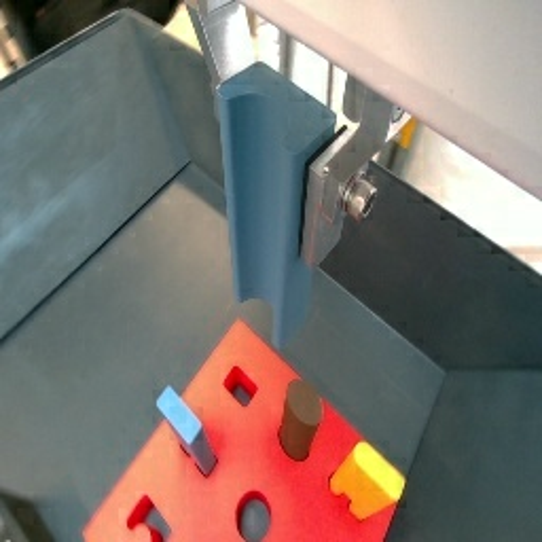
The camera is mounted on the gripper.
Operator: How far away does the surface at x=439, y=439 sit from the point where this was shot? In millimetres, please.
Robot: That's 387 millimetres.
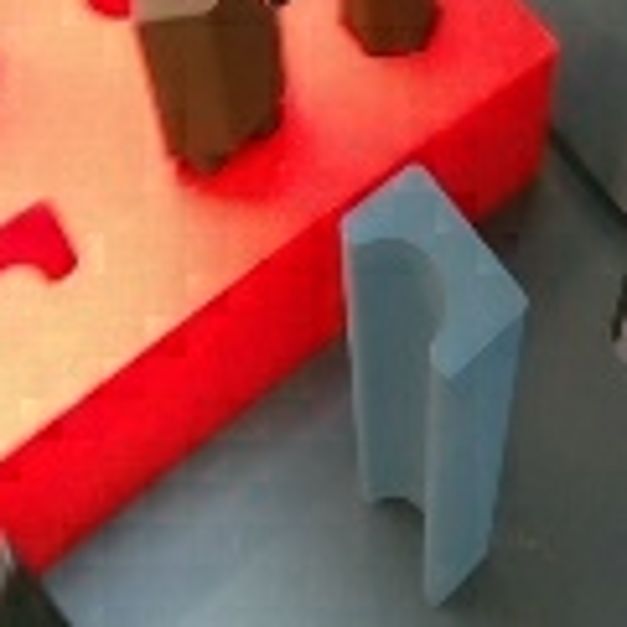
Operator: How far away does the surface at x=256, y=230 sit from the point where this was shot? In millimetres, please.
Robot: That's 244 millimetres.
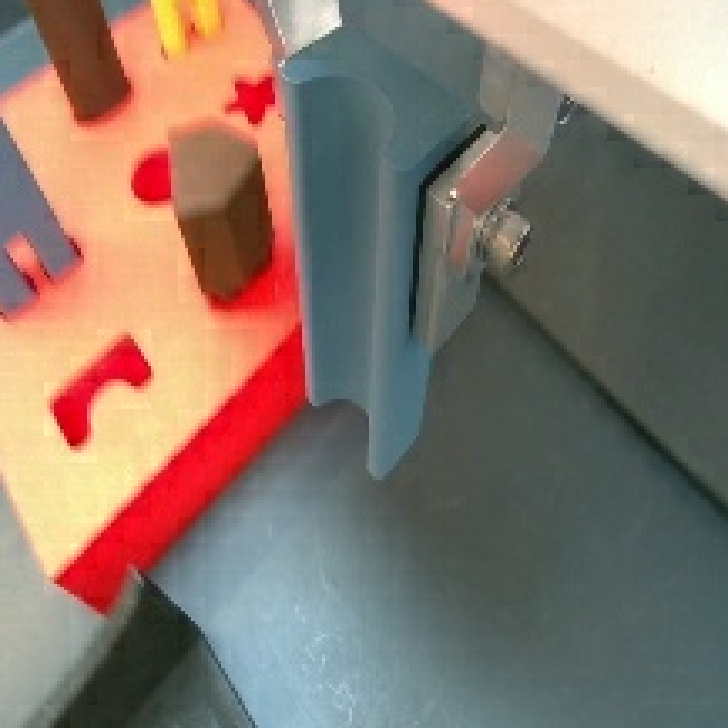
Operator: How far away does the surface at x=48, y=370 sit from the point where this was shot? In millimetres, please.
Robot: That's 236 millimetres.
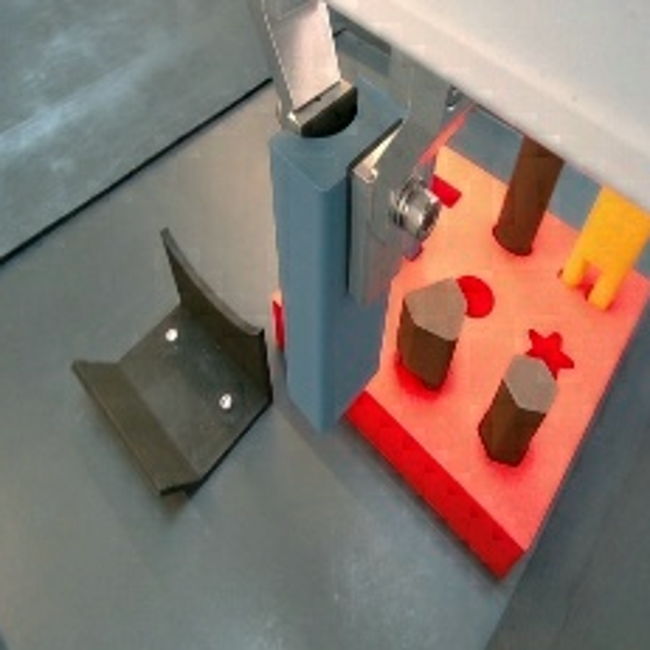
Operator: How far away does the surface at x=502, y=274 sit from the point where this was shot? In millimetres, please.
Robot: That's 373 millimetres.
